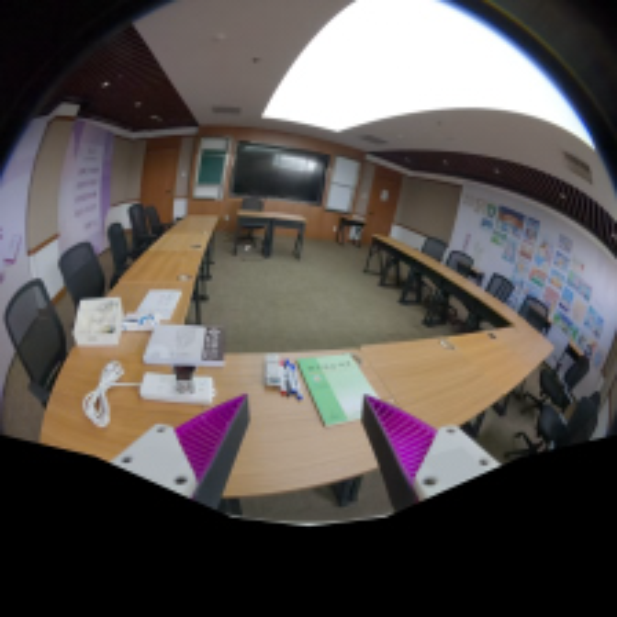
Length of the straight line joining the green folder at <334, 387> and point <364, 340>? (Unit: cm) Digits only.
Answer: 174
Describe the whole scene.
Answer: A meeting room has wooden tables arranged in a U shape around a carpeted floor, with black chairs along the outside and a dark screen on the far wall. Several items, including a power strip, a green book or folder and some pens, lie on the nearest tabletop. Two gripper fingers with purple ridged pads reach in from the bottom.
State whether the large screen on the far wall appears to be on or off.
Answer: The large screen appears to be off, as it is dark with only reflections on it.
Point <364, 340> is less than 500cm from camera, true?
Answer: Yes.
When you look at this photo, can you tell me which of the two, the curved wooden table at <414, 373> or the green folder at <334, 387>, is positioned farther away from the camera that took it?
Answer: curved wooden table
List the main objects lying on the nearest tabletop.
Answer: White open box, papers, grey-and-white box or book, power strip with cable, pens, green book or folder
